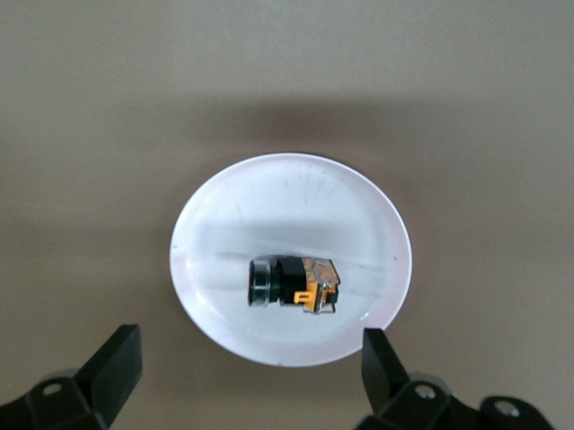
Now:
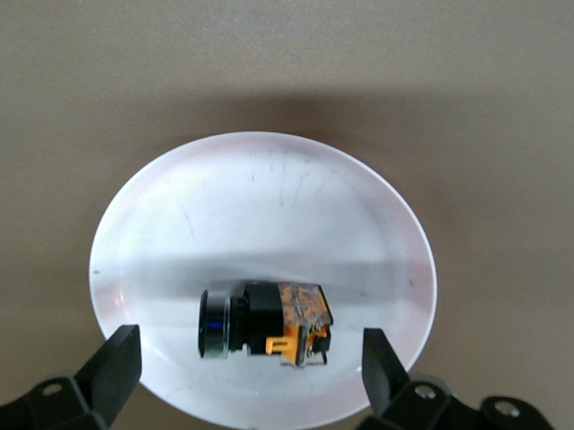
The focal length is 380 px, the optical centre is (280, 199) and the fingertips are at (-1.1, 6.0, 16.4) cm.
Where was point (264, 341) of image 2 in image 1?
[293, 294]
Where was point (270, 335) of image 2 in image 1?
[297, 290]
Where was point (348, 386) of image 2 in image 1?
[349, 333]
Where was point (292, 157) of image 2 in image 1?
[314, 170]
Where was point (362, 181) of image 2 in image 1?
[362, 187]
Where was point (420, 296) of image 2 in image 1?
[401, 268]
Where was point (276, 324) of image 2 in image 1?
[301, 283]
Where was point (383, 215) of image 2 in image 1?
[377, 212]
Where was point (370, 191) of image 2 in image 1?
[368, 194]
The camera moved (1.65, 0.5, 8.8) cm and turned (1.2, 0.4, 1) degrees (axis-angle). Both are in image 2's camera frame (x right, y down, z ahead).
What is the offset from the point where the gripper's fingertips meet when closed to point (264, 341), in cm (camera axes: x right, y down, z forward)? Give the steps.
Same point in image 1: (293, 294)
Lens distortion: small
Without the rotation = (293, 294) rotated by (-1.2, -0.4, -1) degrees = (292, 302)
Parallax in y = 302 − 341 = -39 px
Pixels from centre = 302 − 199 = 103 px
Depth = (focal length × move down − pixels from centre × move ahead) / parallax = (380 × 0.5 − 103 × 8.8) / (-39) = (190 − 906.4) / (-39) = -716.4 / (-39) = 18.4 cm
Right of the camera = (x − centre x) × depth / focal length = (264 − 280) × 18.4 / 380 = -0.8 cm
Down from the camera = (y − centre y) × depth / focal length = (341 − 199) × 18.4 / 380 = 6.9 cm
From the fingertips = (right, down, depth) − fingertips = (-0.8, 6.9, 18.4) − (-1.1, 6.0, 16.4) = (0.3, 0.9, 2.0) cm
Would closing now pinch that exact spot? no
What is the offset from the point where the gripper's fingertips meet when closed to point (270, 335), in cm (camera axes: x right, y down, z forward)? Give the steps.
Same point in image 1: (297, 290)
Lens distortion: small
Without the rotation = (297, 290) rotated by (-1.2, -0.4, -1) degrees = (296, 298)
Parallax in y = 298 − 335 = -37 px
Pixels from centre = 298 − 199 = 99 px
Depth = (focal length × move down − pixels from centre × move ahead) / parallax = (380 × 0.5 − 99 × 8.8) / (-37) = (190 − 871.2) / (-37) = -681.2 / (-37) = 18.4 cm
Right of the camera = (x − centre x) × depth / focal length = (270 − 280) × 18.4 / 380 = -0.5 cm
Down from the camera = (y − centre y) × depth / focal length = (335 − 199) × 18.4 / 380 = 6.6 cm
From the fingertips = (right, down, depth) − fingertips = (-0.5, 6.6, 18.4) − (-1.1, 6.0, 16.4) = (0.6, 0.6, 2.0) cm
Would closing now pinch that exact spot? no
